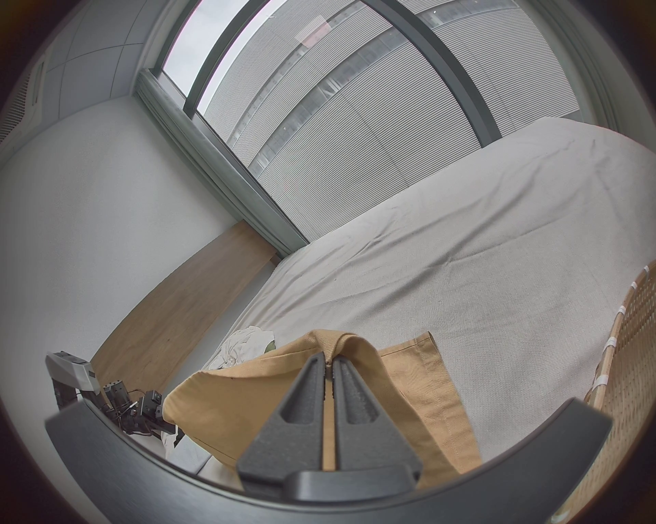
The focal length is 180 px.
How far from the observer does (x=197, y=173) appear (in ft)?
3.805

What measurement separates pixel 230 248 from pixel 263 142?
788 mm

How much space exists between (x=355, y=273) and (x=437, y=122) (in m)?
0.932

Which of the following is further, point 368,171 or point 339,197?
point 339,197

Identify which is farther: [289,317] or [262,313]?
[262,313]

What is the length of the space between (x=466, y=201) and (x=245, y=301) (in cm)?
128.3

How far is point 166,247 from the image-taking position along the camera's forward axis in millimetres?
898

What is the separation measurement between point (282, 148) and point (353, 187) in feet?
1.796

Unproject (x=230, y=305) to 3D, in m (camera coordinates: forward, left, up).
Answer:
(1.018, 0.611, -0.268)

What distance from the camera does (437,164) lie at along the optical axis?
2.628 feet

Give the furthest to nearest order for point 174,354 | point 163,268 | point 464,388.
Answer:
point 163,268 → point 174,354 → point 464,388

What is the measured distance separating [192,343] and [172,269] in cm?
48.0

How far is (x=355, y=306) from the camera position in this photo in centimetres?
38.6

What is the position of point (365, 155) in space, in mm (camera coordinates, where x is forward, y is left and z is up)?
(917, -222, 621)

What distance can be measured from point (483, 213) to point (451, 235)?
0.318 feet

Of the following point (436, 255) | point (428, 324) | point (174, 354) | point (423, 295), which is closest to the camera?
point (428, 324)

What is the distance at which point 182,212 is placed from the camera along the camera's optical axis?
103.7 cm

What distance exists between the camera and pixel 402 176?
911 mm

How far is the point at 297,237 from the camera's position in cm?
132.3

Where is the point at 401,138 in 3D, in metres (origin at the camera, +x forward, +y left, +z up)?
(0.795, -0.407, 0.678)

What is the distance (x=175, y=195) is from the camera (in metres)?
1.017

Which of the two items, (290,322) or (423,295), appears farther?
(290,322)

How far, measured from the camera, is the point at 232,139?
109.7 centimetres
